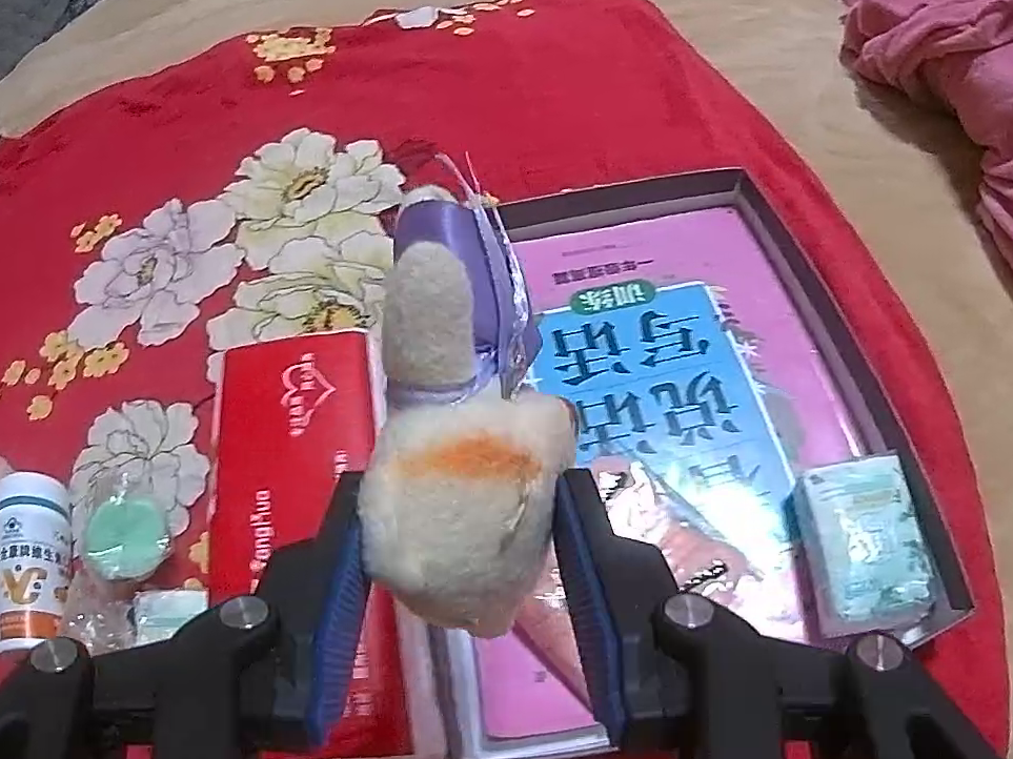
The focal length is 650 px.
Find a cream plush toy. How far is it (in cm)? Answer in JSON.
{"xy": [461, 480], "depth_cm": 11.0}
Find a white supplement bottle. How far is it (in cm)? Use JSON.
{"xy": [34, 509], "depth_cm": 28.8}
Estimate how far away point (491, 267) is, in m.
0.132
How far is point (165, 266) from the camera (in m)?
0.457
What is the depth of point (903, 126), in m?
0.460
